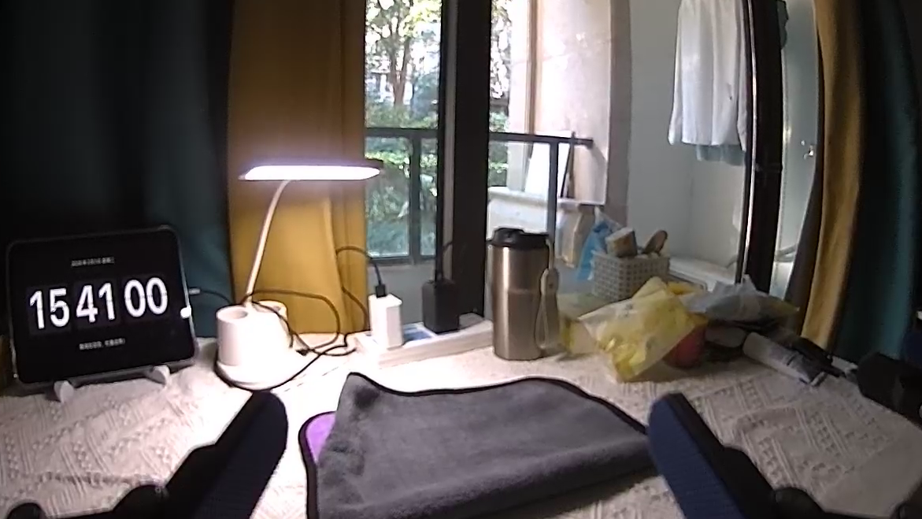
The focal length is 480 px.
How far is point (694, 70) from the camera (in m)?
1.820
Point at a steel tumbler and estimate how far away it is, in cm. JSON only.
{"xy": [520, 294], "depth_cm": 59.6}
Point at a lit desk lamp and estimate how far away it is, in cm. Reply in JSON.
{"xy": [255, 334], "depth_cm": 53.8}
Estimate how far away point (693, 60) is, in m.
1.812
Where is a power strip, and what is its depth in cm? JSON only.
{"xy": [420, 334], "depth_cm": 64.2}
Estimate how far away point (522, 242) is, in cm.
58.7
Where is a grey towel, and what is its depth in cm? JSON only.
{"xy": [468, 452], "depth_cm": 39.4}
